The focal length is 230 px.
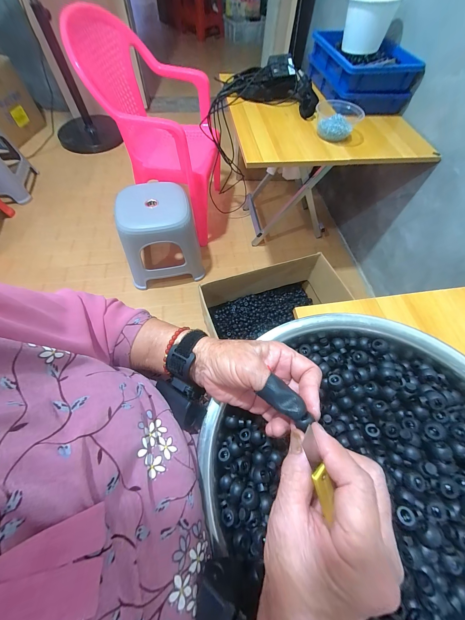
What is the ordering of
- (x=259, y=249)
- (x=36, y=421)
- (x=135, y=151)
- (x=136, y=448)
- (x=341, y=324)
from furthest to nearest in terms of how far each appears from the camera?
1. (x=259, y=249)
2. (x=135, y=151)
3. (x=341, y=324)
4. (x=136, y=448)
5. (x=36, y=421)

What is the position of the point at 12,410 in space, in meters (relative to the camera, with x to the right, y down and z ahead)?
(-0.151, 0.069, 0.160)

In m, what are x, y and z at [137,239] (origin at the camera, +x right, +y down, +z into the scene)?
(-0.331, -0.249, 0.801)

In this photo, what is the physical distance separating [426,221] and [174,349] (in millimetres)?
952

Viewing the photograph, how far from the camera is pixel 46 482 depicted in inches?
6.11

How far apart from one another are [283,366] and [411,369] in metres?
0.17

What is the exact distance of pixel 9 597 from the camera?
0.12 m

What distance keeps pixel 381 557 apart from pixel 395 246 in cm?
104.0

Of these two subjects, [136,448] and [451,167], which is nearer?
[136,448]

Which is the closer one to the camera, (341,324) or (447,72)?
(341,324)

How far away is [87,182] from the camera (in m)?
1.45

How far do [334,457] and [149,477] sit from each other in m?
0.16

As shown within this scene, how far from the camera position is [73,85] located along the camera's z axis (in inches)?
56.48

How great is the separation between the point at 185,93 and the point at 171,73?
1.15 metres

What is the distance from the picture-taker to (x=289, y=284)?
97.5 centimetres

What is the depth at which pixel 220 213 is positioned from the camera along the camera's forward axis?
1.24 metres

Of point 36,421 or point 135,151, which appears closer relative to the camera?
point 36,421

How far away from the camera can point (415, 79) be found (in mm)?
709

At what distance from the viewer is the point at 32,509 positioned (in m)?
0.14

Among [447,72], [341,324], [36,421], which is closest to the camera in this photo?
[36,421]

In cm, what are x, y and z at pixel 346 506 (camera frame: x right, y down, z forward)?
(7.2, 12.3, 14.9)

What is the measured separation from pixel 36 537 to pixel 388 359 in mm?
344

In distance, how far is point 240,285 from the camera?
33.16 inches
